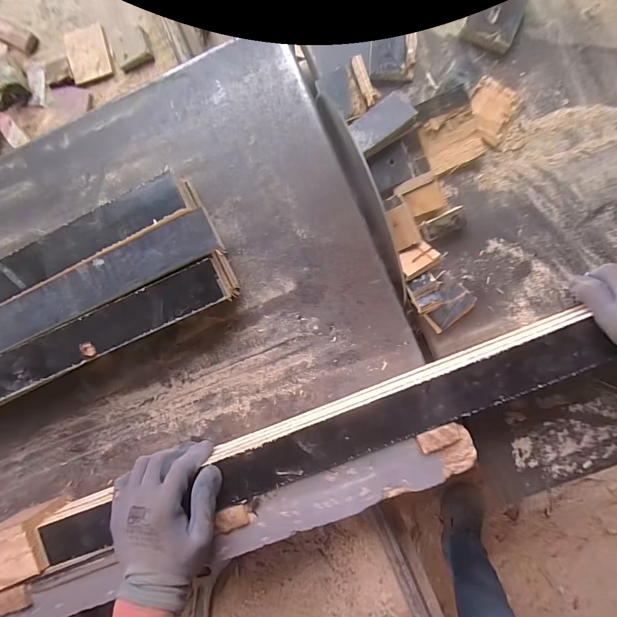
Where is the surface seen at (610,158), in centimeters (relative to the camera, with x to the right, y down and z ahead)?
(34.9, -17.4, 38.7)

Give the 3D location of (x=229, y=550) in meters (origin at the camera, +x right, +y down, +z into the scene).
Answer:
(-0.088, 0.270, 0.374)

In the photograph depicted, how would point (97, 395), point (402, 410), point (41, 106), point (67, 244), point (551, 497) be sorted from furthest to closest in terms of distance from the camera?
point (551, 497) → point (41, 106) → point (97, 395) → point (67, 244) → point (402, 410)

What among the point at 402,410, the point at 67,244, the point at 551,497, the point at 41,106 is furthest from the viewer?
the point at 551,497

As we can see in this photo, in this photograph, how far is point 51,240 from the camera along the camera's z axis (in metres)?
0.39

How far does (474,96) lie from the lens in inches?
15.32

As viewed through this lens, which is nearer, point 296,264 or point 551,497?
point 296,264

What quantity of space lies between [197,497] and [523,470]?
0.38 meters

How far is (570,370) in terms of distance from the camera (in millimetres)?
329

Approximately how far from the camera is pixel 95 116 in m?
0.44

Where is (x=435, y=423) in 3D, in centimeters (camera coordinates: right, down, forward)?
(13.0, 11.7, 34.2)

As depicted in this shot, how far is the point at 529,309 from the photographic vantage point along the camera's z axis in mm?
395

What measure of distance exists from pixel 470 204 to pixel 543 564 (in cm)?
138.0

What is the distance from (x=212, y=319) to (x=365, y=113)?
0.31 metres

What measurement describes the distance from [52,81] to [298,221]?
45.9 centimetres

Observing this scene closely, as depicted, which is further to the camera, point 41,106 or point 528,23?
point 41,106

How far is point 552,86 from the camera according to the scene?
0.39m

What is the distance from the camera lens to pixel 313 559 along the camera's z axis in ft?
1.65

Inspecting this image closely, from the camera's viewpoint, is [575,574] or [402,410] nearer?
[402,410]

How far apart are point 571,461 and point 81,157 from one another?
0.72 meters

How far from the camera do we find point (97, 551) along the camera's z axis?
0.39m

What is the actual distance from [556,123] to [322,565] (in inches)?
26.29

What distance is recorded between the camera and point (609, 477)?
1.11m
